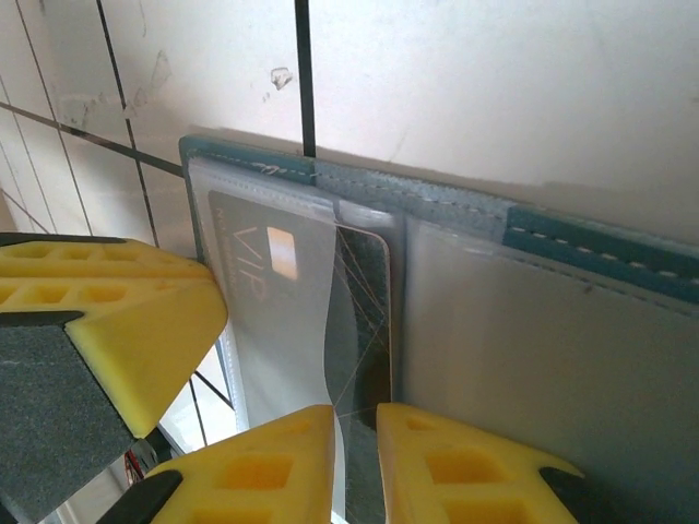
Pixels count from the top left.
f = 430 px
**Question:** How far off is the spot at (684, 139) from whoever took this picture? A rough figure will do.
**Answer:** 5 cm

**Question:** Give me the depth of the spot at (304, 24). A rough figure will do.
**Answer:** 8 cm

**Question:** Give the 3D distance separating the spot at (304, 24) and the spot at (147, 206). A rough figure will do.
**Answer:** 12 cm

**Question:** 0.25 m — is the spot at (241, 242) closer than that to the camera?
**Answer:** yes

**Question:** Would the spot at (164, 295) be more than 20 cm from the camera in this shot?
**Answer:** no

